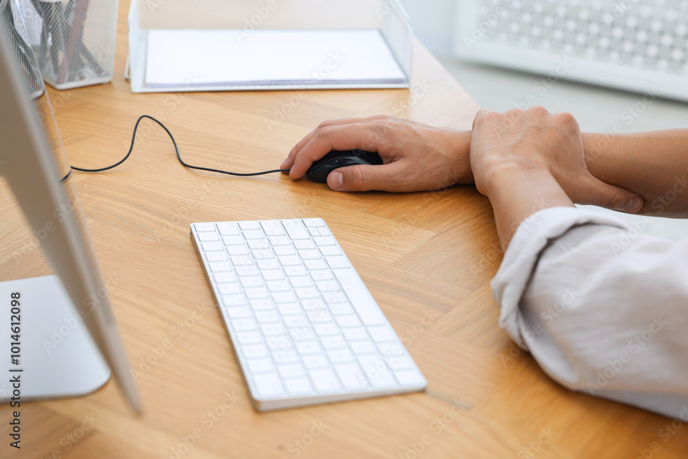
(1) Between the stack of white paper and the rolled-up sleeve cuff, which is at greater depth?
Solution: The stack of white paper
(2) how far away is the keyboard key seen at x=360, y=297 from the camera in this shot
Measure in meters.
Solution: 0.701 m
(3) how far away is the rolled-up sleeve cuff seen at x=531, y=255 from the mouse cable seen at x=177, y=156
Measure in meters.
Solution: 0.396 m
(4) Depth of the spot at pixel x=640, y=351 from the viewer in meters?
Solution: 0.629 m
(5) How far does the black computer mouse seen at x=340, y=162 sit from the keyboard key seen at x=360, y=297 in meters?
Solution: 0.206 m
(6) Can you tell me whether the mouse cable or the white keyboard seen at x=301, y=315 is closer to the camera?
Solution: The white keyboard
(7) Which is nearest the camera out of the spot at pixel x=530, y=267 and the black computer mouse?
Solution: The spot at pixel x=530, y=267
